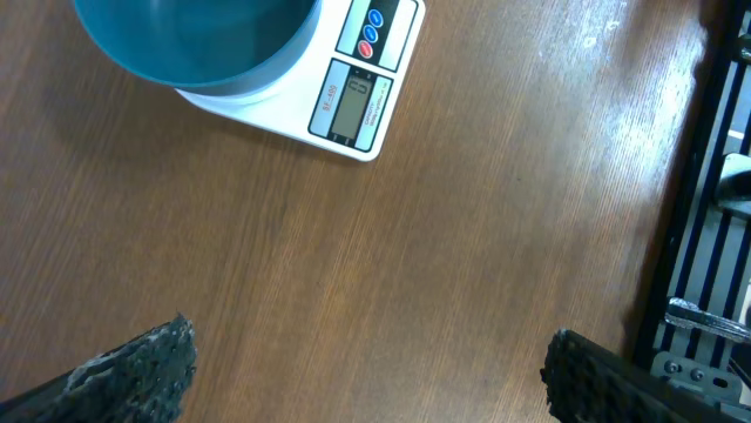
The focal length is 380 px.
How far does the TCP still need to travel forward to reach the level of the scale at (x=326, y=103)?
Around 0.256 meters forward.
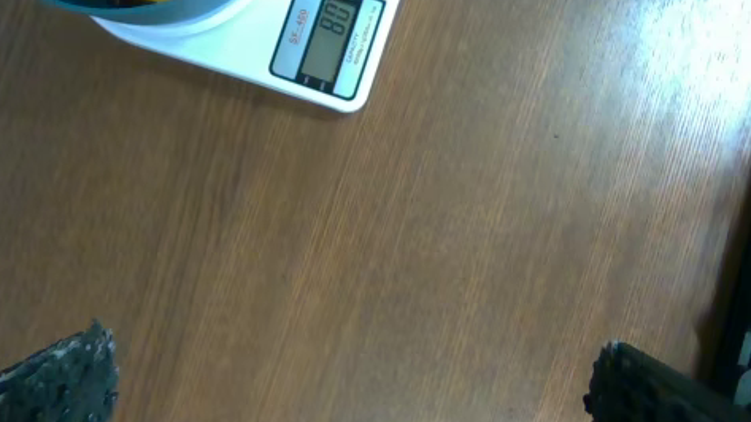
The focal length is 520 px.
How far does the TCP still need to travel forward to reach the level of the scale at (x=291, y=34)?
Around 0.257 meters forward.
